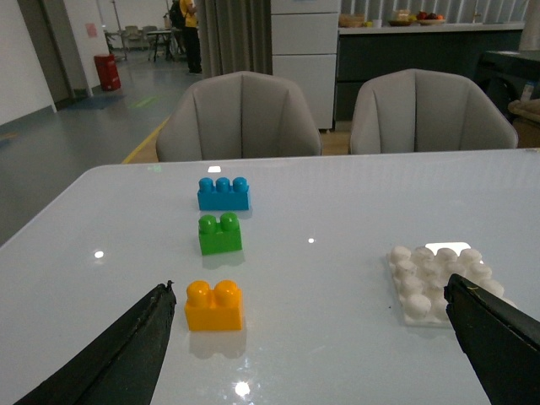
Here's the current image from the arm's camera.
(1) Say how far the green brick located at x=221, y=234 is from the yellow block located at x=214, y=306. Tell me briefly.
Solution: Around 6.0 inches, point to point.
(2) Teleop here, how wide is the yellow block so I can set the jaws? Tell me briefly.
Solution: Something like 2.6 inches.
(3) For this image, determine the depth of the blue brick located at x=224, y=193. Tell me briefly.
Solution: Maybe 24.3 inches.
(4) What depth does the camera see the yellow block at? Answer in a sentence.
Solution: It's 14.8 inches away.
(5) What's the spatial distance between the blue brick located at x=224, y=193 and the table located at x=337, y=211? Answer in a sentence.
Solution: I'd say 8.4 inches.
